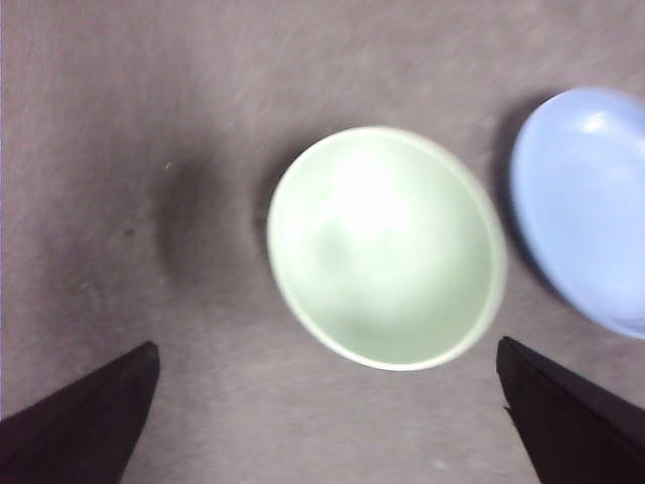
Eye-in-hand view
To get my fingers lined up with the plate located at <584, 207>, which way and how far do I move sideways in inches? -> right: 7.7 inches
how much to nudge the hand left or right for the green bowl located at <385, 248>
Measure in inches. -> right: 1.4 inches
